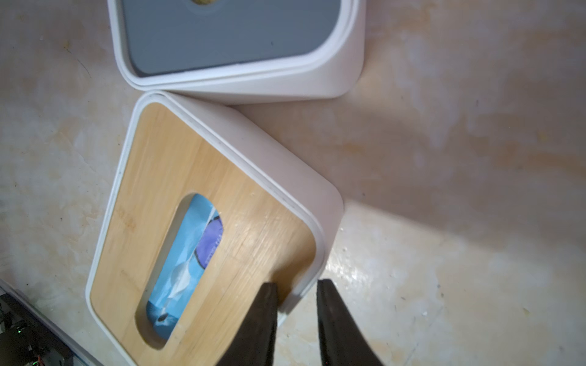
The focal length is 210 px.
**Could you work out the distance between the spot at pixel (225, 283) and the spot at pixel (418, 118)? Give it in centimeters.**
13.7 centimeters

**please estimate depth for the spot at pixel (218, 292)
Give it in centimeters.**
10.9 centimeters

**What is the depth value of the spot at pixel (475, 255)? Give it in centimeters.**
12.0 centimeters

